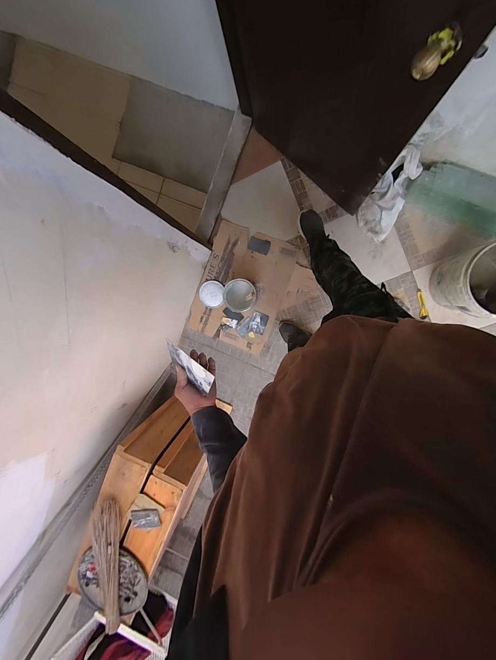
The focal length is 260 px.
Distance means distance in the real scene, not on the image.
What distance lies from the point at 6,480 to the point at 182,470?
550mm

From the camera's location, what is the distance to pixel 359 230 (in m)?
1.434

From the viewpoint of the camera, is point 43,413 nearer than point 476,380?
No

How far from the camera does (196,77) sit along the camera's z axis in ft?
5.359

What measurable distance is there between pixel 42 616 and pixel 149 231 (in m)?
2.144

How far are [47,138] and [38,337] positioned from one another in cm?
41.7

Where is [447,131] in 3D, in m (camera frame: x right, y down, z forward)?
(0.859, -0.855, 1.118)

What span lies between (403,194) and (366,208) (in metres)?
0.205

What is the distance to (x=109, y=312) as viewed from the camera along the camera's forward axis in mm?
852

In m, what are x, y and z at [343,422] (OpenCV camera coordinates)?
(0.092, 0.090, 0.252)

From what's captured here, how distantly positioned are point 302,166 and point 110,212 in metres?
1.177

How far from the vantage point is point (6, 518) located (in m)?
0.783

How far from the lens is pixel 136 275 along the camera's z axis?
2.972 ft

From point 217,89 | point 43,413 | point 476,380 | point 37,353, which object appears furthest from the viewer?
point 217,89

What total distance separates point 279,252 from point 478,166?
40.12 inches

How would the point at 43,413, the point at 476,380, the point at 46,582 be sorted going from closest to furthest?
the point at 476,380, the point at 43,413, the point at 46,582

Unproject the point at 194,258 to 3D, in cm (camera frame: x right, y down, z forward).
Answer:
(-27.6, -37.0, 134.5)

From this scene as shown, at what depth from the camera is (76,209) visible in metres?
0.584

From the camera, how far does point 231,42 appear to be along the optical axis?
101.1cm

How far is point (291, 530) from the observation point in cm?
19.3

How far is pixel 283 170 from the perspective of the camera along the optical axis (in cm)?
147.5

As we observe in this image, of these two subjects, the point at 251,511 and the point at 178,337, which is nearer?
the point at 251,511

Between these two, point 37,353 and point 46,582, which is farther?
point 46,582
